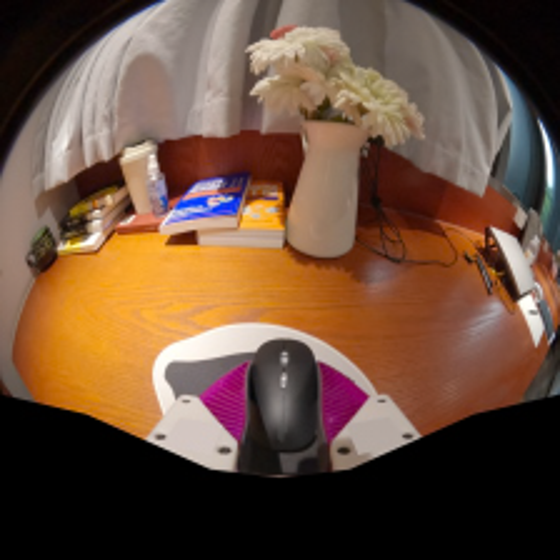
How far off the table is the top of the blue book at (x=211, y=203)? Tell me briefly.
It reaches 6.2 cm.
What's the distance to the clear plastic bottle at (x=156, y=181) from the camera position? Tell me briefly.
Maybe 34.0 cm.
